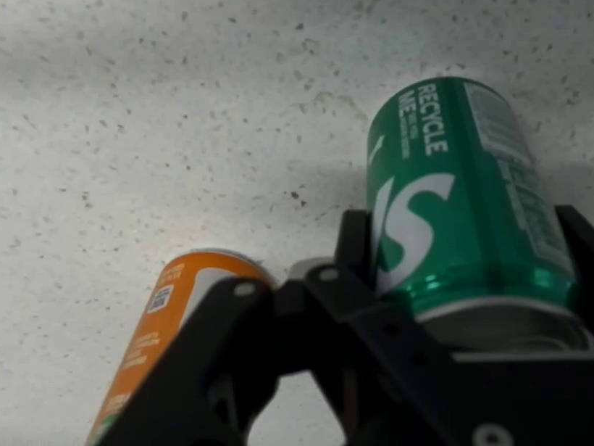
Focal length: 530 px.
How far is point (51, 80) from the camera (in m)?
0.194
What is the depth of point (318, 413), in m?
0.330
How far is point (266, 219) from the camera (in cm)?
23.1
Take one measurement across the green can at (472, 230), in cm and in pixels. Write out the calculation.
True span ≈ 5.1 cm
Opposite edges: (372, 263), (552, 204)
Span in the image = √((552 - 372)² + (263 - 204)²) = 189 px
